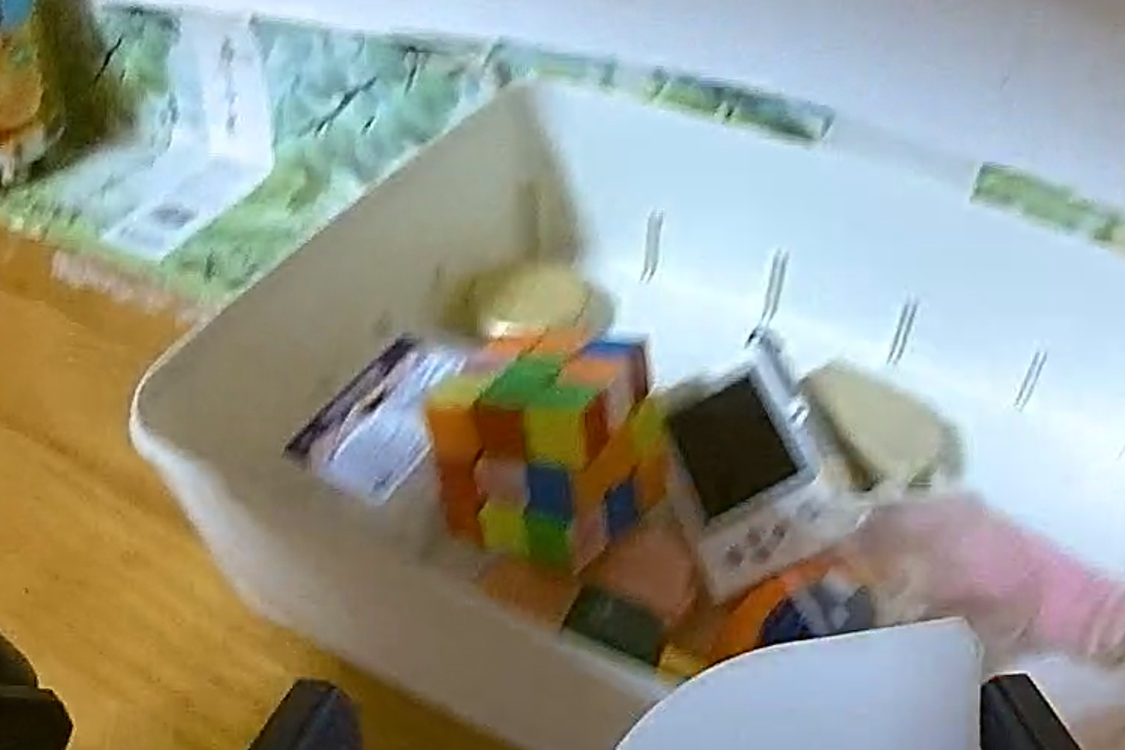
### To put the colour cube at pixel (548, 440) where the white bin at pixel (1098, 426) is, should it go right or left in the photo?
Right.

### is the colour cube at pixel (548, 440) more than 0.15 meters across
No.

